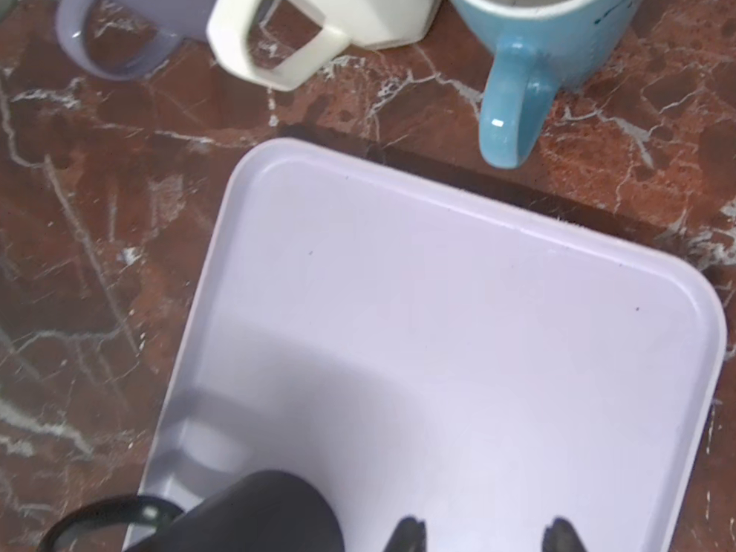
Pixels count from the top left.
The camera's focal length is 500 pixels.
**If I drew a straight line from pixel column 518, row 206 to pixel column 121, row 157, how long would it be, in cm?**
25.3

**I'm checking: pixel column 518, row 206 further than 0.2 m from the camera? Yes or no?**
Yes.

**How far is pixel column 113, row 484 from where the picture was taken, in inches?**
13.8

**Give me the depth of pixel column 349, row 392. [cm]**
28.5

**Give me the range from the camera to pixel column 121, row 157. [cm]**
35.5

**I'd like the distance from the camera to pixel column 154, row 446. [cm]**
32.2

